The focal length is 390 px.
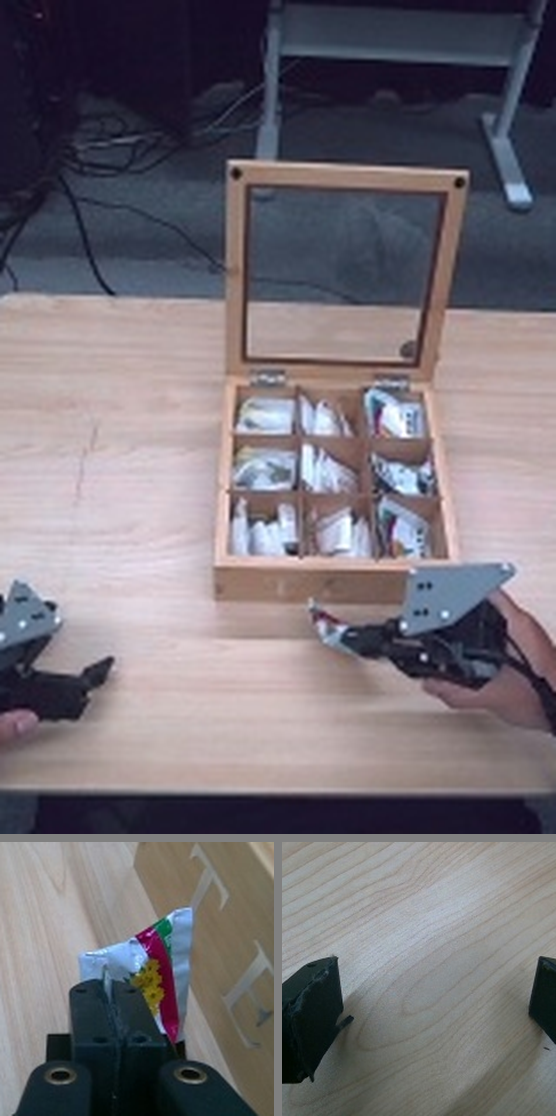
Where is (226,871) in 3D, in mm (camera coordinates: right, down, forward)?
(33, -40, 152)

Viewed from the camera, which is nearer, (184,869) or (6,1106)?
(6,1106)

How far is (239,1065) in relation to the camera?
0.166 m

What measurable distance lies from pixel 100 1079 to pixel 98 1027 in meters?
0.011

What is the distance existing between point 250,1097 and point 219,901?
0.078 metres

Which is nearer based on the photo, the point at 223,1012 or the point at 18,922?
the point at 223,1012

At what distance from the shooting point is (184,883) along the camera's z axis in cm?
18.2

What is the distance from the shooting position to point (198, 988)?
0.611 feet

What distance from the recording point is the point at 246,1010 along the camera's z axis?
15.6cm

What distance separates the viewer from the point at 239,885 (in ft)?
0.481

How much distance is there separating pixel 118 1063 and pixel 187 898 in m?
0.119

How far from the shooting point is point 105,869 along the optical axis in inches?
8.89

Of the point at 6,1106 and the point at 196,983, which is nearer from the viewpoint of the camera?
the point at 6,1106

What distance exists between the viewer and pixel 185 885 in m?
0.181

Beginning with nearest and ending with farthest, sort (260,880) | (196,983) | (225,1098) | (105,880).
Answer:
(225,1098), (260,880), (196,983), (105,880)

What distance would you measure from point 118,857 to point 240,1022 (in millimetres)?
127

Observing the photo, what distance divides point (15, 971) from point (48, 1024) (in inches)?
1.27

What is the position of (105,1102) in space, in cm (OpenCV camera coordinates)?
(-0.6, 2.5, 7.8)

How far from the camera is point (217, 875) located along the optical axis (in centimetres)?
15.7

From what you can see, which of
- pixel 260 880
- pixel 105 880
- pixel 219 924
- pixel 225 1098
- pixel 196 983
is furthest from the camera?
pixel 105 880

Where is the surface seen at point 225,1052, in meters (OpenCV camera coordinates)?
(0.037, 0.032, 0.174)

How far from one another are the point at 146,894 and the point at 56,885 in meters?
0.051

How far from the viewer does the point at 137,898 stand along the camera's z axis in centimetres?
21.8
